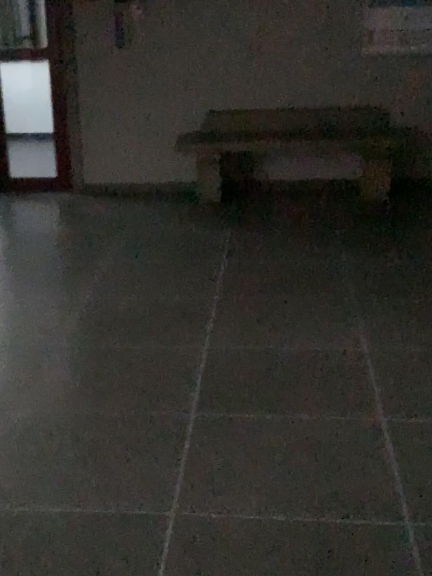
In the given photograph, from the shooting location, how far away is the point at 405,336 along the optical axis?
3981 millimetres

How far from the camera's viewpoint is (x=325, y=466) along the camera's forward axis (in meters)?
2.92

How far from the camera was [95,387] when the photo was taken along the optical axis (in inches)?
140

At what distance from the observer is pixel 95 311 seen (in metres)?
4.38

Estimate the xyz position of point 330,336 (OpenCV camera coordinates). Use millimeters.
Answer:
(502, 217, 4004)

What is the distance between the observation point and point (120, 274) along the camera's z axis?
16.2 ft

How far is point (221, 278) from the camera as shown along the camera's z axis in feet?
15.9

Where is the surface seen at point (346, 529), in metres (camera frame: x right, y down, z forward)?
(0.37, 0.69, 2.58)

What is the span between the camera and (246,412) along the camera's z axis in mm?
3315

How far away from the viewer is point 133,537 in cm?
255

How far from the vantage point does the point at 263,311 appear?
433 cm
